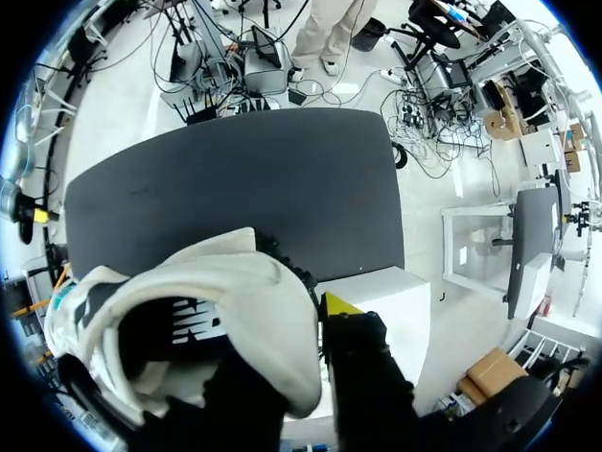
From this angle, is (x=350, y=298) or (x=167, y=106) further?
(x=167, y=106)

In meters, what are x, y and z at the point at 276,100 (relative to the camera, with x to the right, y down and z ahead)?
(-0.150, -0.740, 1.024)

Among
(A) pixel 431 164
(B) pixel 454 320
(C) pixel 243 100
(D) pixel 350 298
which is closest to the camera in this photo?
(D) pixel 350 298

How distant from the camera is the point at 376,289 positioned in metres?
0.32

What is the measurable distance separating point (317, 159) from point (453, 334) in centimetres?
213.3

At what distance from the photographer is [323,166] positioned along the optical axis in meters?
0.42

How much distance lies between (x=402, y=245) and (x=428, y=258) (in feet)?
3.61

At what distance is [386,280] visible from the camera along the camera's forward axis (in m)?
0.35

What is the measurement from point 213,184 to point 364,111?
40.0cm

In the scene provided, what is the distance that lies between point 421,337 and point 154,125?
1.81 m

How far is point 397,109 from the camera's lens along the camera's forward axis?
3.924 ft

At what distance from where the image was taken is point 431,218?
1.25m

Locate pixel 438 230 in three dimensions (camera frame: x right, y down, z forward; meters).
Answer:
(1.030, 0.041, 1.265)

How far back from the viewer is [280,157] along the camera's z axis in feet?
1.37

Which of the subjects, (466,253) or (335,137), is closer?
(335,137)

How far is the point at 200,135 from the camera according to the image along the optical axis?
15.80 inches

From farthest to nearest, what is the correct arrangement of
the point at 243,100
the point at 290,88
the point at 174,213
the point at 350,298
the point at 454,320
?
1. the point at 454,320
2. the point at 290,88
3. the point at 243,100
4. the point at 174,213
5. the point at 350,298

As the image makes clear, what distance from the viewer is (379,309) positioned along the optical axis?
0.30m

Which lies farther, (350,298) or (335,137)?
(335,137)

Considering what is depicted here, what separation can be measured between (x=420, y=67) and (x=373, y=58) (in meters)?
0.41

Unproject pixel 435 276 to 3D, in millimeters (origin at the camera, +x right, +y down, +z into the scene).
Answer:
(1043, 403, 1284)

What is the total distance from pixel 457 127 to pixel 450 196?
59.8 cm

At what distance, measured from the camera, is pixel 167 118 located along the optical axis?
106.1cm
